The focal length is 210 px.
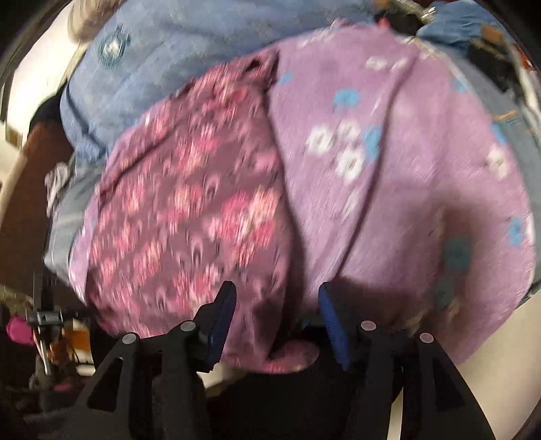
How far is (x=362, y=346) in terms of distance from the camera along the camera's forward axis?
67 mm

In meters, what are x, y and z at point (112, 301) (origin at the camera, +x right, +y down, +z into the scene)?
(-0.254, 0.112, 0.238)

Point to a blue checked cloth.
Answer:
[169, 51]

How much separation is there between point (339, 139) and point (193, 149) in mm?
167

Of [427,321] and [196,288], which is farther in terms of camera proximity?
[196,288]

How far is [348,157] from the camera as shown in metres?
0.137

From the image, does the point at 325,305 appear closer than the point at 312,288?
Yes

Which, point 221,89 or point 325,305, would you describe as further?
point 221,89

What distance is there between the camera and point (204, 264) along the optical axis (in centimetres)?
16.7

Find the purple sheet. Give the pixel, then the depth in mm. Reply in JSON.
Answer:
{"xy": [406, 169], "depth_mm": 115}

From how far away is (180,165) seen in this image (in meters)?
0.221

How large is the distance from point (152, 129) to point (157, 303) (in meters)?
0.315

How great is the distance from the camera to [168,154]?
24.2 centimetres

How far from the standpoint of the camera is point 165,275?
189 mm

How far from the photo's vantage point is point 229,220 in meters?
0.166

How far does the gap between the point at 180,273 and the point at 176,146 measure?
0.172m

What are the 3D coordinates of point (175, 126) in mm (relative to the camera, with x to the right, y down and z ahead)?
(-151, -160, 265)

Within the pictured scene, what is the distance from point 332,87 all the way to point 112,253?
37.6 cm

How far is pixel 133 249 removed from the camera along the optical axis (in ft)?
0.735
